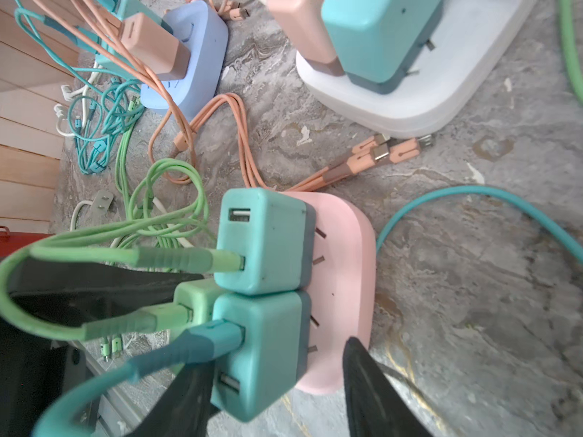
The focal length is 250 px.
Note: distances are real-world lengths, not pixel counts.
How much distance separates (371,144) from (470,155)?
0.157 feet

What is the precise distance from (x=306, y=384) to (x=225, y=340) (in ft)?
0.206

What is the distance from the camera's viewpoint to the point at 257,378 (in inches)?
3.46

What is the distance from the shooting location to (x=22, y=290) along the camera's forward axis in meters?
0.087

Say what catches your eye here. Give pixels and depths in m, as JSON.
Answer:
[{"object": "green plug", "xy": [197, 299], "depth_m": 0.105}, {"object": "teal plug", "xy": [261, 341], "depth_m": 0.089}]

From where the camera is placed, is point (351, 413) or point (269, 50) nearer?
point (351, 413)

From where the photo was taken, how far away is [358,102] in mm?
129

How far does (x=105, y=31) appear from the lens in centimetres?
17.6

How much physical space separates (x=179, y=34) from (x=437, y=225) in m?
0.264

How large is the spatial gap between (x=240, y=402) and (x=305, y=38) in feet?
0.468

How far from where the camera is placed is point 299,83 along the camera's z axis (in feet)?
0.609

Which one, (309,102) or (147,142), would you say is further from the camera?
(147,142)

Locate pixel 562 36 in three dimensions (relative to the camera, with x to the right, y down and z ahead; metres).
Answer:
(0.119, -0.075, 0.117)

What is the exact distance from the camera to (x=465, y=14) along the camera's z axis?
0.355 feet

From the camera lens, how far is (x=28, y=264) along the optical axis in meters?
0.093

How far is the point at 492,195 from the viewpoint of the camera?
12.2 cm

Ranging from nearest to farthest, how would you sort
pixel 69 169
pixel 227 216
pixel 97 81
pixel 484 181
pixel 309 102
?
pixel 227 216, pixel 484 181, pixel 309 102, pixel 97 81, pixel 69 169

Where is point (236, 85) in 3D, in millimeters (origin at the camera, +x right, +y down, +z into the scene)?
(-52, -116, 221)
